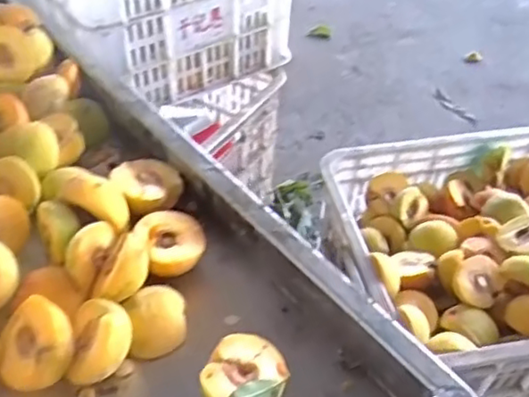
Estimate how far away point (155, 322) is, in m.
0.502
